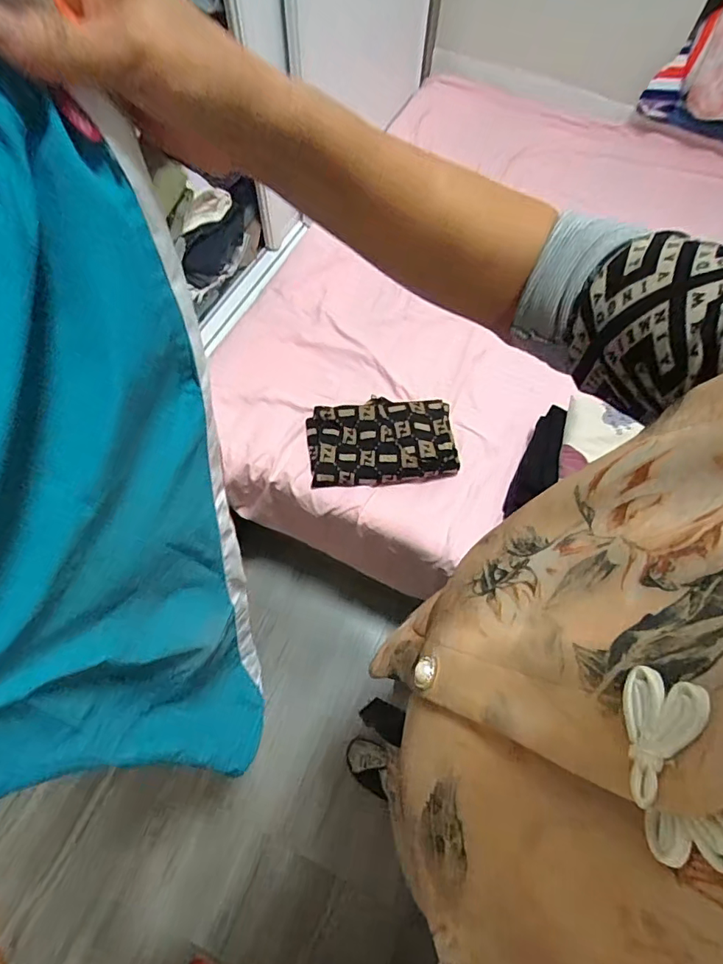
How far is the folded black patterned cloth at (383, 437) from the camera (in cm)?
97.9
